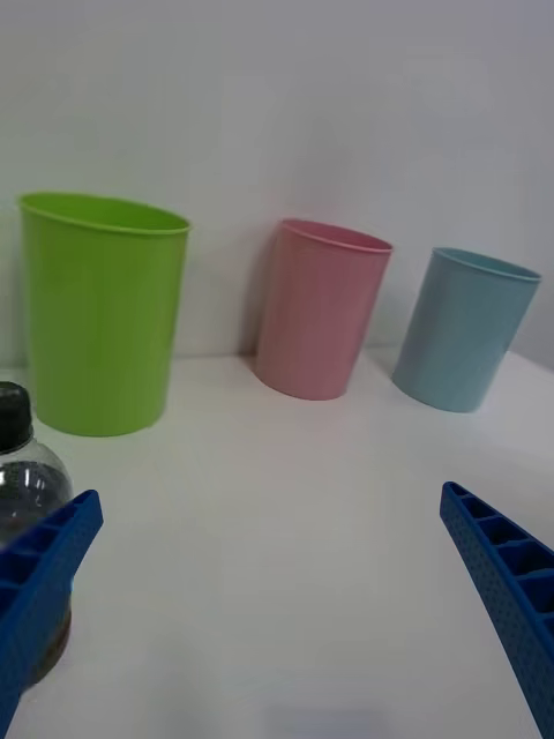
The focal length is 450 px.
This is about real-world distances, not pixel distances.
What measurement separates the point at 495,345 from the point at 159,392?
47.7cm

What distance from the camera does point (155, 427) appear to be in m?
0.51

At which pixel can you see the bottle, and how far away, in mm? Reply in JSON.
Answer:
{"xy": [23, 486], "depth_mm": 213}

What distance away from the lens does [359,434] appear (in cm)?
58.4

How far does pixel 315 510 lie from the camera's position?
1.431 feet

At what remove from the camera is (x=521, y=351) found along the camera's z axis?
1055 mm

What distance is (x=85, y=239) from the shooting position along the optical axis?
377 millimetres

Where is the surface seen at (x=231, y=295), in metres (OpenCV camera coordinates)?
(-0.065, -0.114, 0.671)

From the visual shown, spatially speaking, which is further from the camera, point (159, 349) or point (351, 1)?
point (351, 1)

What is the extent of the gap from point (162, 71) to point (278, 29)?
0.502 ft

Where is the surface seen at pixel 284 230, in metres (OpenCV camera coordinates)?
(0.012, -0.179, 0.574)

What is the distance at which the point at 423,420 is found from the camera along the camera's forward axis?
652 mm

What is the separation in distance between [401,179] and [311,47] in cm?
24.0

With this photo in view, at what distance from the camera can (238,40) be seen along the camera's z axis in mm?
521

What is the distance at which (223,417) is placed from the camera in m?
0.56

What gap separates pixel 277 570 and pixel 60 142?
1.591 ft

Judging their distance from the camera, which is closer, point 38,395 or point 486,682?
point 486,682

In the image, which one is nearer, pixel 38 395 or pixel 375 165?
pixel 38 395
